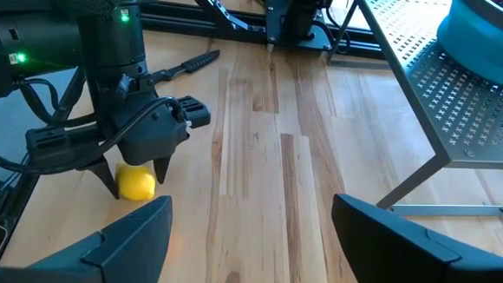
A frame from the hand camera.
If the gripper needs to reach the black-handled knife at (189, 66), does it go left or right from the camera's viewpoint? Left.
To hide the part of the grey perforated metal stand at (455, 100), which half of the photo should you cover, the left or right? Right.
